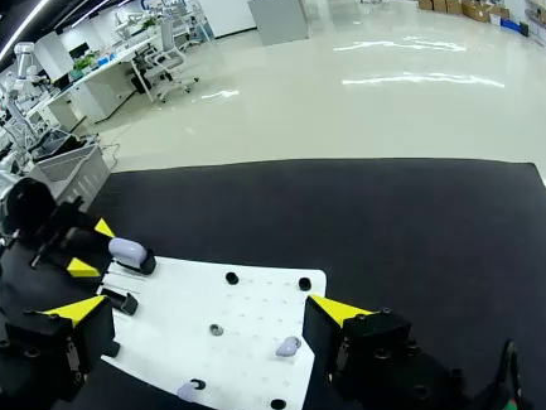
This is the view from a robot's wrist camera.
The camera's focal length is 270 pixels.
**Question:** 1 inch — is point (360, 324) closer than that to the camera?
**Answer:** No.

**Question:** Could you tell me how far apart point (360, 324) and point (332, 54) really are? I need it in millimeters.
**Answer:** About 3165 millimeters.

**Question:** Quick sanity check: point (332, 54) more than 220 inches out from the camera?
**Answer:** No.

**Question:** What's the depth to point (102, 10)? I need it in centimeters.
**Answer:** About 374.5 centimeters.

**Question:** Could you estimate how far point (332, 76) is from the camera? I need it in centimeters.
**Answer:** About 225.7 centimeters.

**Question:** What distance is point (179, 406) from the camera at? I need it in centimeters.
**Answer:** About 19.6 centimeters.

